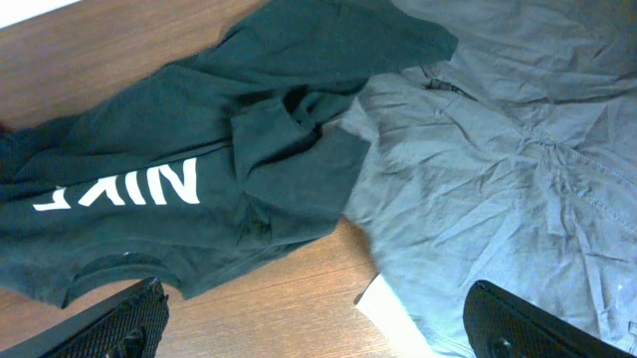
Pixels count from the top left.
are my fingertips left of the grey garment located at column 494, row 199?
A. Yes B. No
A.
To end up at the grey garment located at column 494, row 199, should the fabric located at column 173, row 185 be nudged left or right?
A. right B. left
A.
